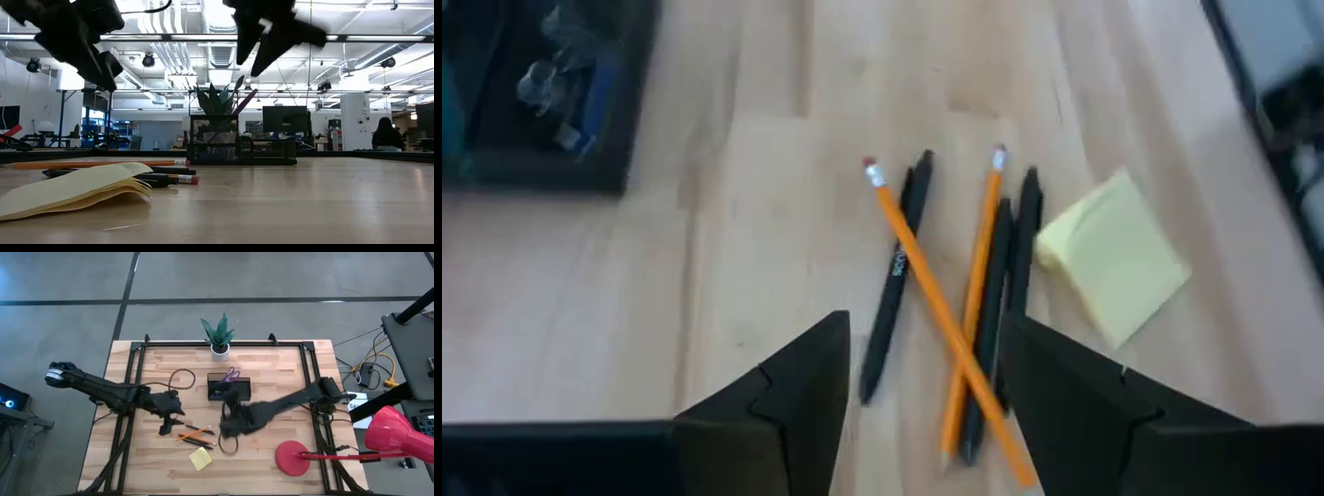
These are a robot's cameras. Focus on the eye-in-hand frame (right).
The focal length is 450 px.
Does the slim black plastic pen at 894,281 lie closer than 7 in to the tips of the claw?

Yes.

